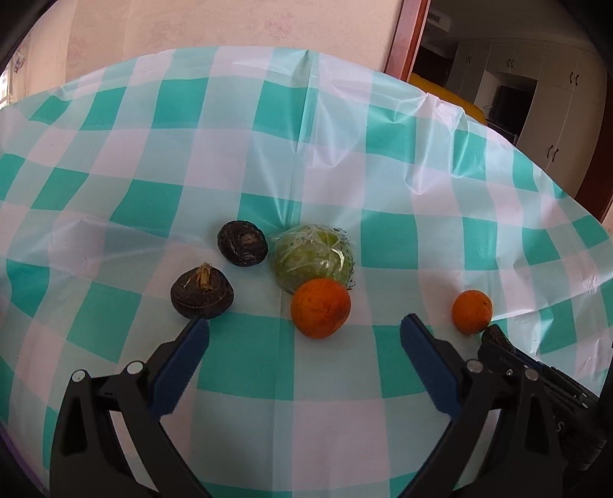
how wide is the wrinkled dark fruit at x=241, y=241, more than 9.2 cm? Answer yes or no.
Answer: no
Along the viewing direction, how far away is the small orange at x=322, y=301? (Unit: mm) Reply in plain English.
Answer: The depth of the small orange at x=322, y=301 is 136 mm.
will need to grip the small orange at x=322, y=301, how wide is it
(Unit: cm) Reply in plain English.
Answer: From the image, the width of the small orange at x=322, y=301 is estimated at 3.9 cm.
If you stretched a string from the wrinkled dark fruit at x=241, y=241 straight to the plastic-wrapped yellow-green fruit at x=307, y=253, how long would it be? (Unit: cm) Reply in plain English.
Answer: The wrinkled dark fruit at x=241, y=241 and the plastic-wrapped yellow-green fruit at x=307, y=253 sit about 5.3 cm from each other.
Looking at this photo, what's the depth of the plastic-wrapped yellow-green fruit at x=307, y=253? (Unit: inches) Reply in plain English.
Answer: The range from the camera to the plastic-wrapped yellow-green fruit at x=307, y=253 is 6.4 in.
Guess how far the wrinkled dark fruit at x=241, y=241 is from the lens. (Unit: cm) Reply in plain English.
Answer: The camera sees the wrinkled dark fruit at x=241, y=241 at a depth of 17.7 cm.
